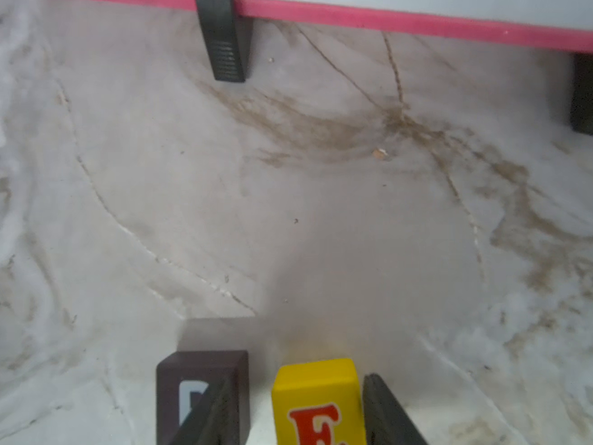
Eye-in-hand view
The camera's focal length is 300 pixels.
Relative to the camera, the spot at pixel 198,272 sits at a depth of 12.4 centimetres.
From the viewpoint of this photo, the spot at pixel 339,151 is 12.3 centimetres away.
Subtracting the depth of the spot at pixel 242,401 from that of the spot at pixel 9,322 gives 2.2 centimetres.
When the spot at pixel 571,348 and the spot at pixel 72,24 are compared by camera distance, the farther is the spot at pixel 72,24.
